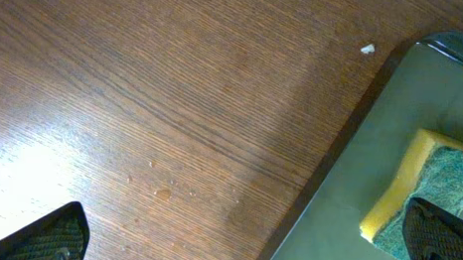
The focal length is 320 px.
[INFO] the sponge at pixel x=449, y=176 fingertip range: 186 mm
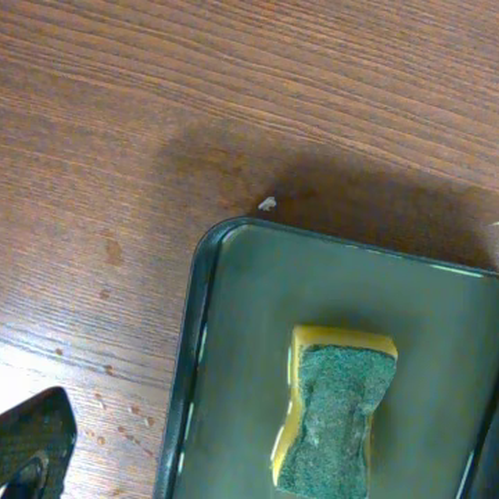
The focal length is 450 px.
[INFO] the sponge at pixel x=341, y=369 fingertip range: 141 mm
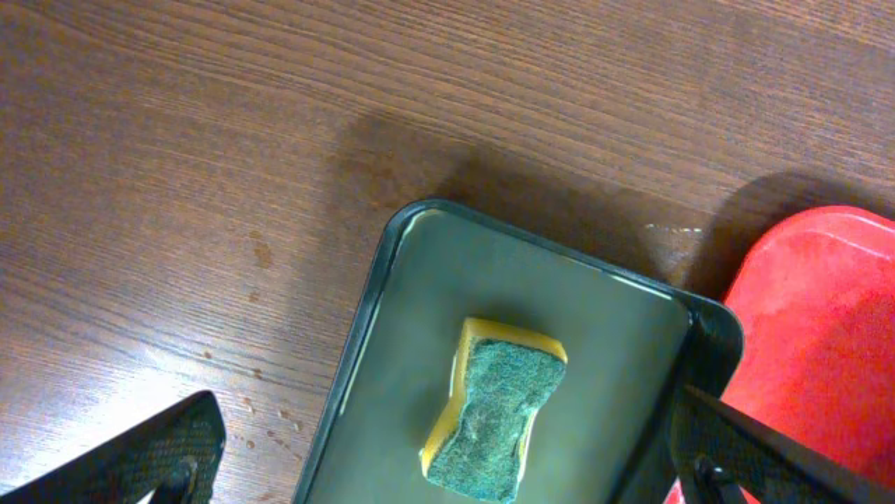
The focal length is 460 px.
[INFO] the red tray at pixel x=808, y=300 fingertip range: 268 mm
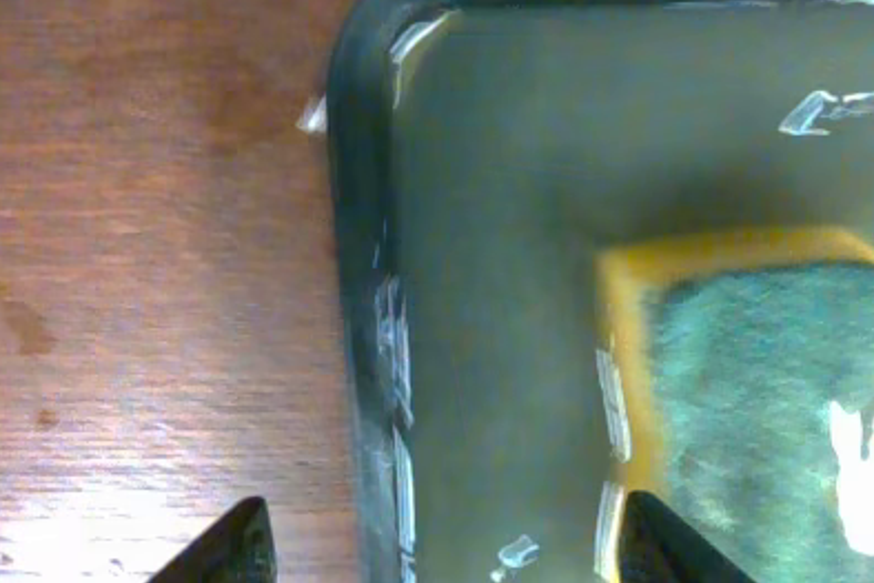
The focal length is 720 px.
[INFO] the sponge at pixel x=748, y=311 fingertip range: 83 mm
